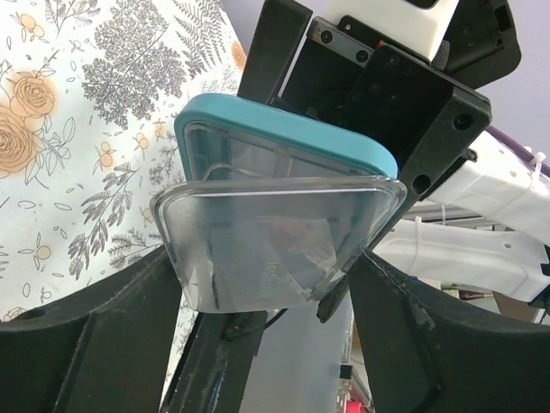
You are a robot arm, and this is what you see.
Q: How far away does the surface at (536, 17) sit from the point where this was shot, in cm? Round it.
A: 46 cm from the camera.
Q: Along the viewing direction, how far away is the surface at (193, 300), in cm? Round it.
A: It's about 15 cm away.
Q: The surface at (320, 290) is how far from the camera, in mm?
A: The depth is 151 mm.
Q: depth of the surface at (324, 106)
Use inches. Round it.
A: Approximately 8 in.
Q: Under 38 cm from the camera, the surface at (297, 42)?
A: Yes.
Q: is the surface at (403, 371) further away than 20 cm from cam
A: No.
